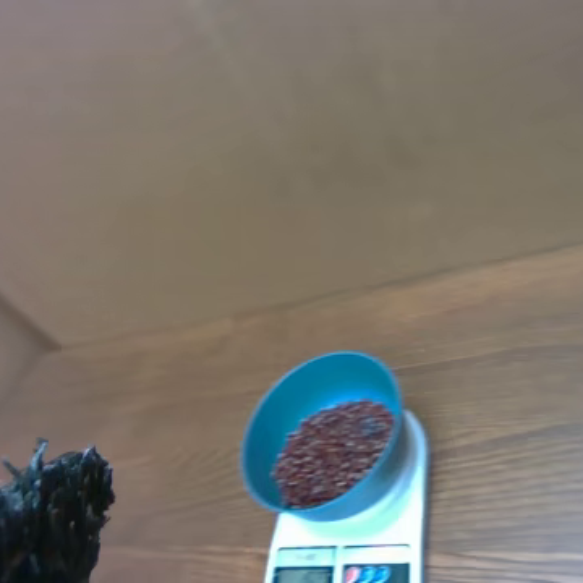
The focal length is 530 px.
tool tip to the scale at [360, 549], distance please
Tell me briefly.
Looks like 43.4 centimetres.
